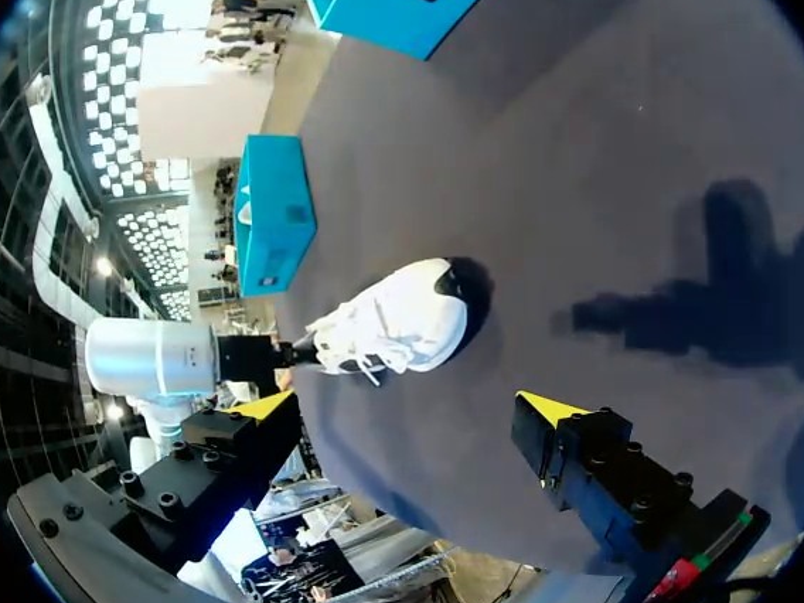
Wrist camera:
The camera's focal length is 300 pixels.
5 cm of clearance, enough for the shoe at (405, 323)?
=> no
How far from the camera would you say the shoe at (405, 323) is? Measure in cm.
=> 27.1 cm
